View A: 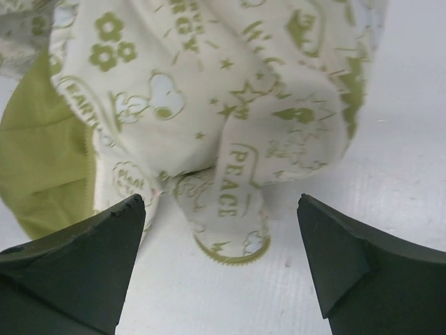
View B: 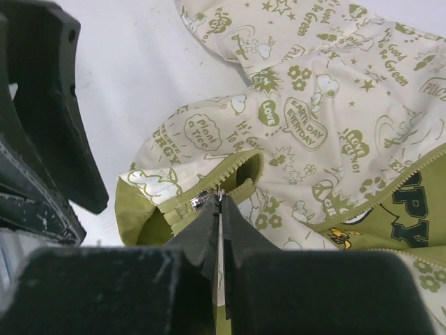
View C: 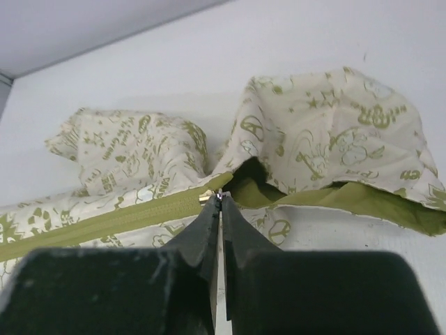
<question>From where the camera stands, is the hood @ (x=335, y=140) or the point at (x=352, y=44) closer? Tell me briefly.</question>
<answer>That would be the hood @ (x=335, y=140).</answer>
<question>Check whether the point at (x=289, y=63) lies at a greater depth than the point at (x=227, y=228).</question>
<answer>Yes.</answer>
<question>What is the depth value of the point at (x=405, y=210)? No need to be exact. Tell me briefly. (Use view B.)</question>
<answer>About 313 mm from the camera.</answer>
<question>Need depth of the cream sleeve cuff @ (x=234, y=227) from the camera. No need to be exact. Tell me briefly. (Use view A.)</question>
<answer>About 193 mm from the camera.</answer>
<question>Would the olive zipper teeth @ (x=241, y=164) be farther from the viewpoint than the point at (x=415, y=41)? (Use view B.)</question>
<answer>No.</answer>
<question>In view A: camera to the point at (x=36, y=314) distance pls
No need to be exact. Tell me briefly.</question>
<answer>67 mm.</answer>
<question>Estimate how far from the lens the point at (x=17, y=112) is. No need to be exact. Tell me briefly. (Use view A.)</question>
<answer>Its depth is about 250 mm.</answer>
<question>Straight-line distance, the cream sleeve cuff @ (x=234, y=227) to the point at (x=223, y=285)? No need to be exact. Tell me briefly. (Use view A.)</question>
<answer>~101 mm</answer>
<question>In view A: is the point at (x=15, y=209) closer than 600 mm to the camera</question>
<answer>Yes.</answer>
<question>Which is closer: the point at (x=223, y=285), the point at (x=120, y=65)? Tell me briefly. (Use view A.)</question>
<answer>Going with the point at (x=120, y=65).</answer>
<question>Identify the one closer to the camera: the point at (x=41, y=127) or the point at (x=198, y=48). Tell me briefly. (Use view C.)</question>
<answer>The point at (x=198, y=48) is closer.</answer>
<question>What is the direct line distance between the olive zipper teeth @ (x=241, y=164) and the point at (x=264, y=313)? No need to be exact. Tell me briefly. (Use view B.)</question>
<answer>135 mm or so.</answer>
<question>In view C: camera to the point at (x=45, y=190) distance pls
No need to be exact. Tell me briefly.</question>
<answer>Looks like 583 mm.</answer>
